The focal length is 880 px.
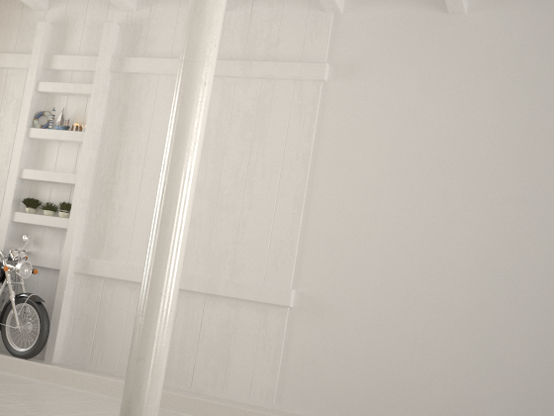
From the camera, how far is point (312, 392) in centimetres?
844

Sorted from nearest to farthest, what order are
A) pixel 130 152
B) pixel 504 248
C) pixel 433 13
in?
pixel 504 248 → pixel 433 13 → pixel 130 152

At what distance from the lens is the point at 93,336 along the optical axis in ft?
29.9

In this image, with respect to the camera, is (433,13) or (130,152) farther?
(130,152)

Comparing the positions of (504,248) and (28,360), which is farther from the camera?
(28,360)

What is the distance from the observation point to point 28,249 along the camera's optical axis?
31.2 ft

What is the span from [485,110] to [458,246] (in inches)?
49.6

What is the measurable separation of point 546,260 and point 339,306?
1.81 metres

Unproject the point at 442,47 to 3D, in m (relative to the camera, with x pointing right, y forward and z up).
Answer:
(1.52, 8.68, 1.51)

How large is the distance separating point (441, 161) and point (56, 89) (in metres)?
4.17

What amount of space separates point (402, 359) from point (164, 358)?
11.2 ft

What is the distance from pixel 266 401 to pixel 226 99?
3.06 meters

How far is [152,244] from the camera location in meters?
5.46

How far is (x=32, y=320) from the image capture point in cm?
890

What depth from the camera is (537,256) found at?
8134mm

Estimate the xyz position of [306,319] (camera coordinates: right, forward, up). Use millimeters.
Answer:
(264, 8572, -1059)

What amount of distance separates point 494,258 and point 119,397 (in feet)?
11.9

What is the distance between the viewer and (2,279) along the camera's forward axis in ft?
29.8

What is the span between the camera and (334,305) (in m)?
8.52

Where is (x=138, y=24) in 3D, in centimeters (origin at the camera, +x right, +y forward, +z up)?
(-151, 960, 202)

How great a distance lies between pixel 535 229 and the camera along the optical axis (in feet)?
26.8

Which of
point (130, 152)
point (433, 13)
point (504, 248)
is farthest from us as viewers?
point (130, 152)
